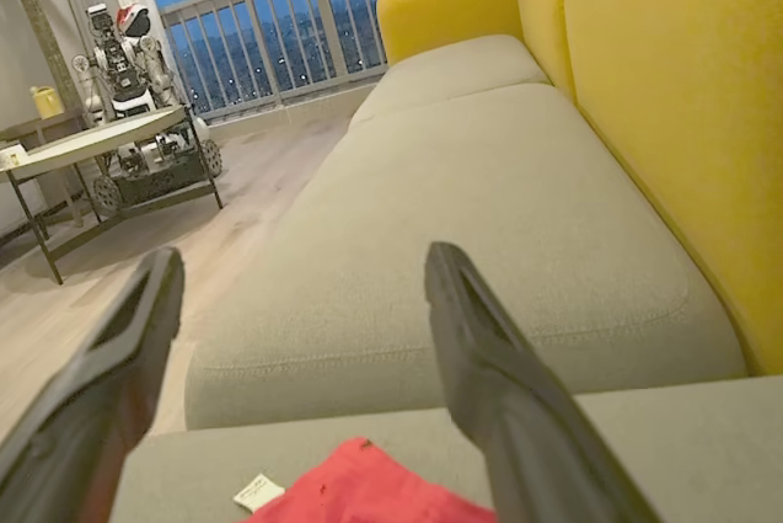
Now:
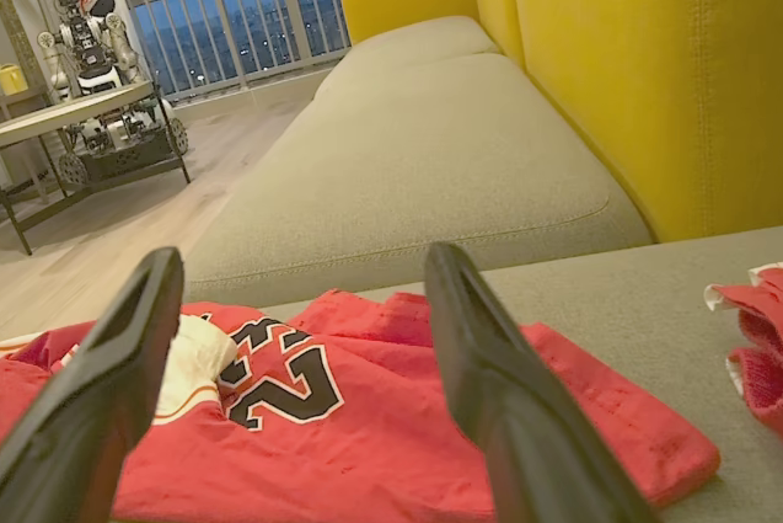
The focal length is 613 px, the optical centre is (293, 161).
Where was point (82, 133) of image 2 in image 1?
[117, 154]
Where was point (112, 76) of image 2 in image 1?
[146, 99]
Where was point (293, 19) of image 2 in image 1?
[328, 35]
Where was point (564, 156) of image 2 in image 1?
[631, 232]
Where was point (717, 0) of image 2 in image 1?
out of view
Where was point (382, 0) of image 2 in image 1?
[421, 19]
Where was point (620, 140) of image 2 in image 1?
[698, 220]
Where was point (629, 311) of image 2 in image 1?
[736, 511]
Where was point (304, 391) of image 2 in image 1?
out of view
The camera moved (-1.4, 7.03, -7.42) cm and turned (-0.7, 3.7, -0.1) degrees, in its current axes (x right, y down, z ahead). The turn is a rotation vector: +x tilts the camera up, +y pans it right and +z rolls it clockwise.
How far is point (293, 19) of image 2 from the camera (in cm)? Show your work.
Match in image 1: (328, 35)
Lens distortion: small
Without the rotation = (328, 35) rotated by (0.7, -3.7, 0.1) degrees = (289, 27)
Disparity in y = 27 - 19 = 8 px, too small to triangulate
Depth ≈ 353.1 cm
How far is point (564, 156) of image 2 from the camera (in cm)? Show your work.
Match in image 1: (631, 232)
Lens distortion: small
Without the rotation = (631, 232) rotated by (0.7, -3.7, 0.1) degrees = (581, 223)
Disparity in y = 223 - 156 = 67 px
Pixels from centre = 223 - 161 = 62 px
Depth = (focal length * move down - pixels from centre * move ahead) / disparity = (613 * 7.03 - 62 * (-7.42)) / 67 = (4309.39 - (-460.04)) / 67 = 4769.43 / 67 = 71.2 cm
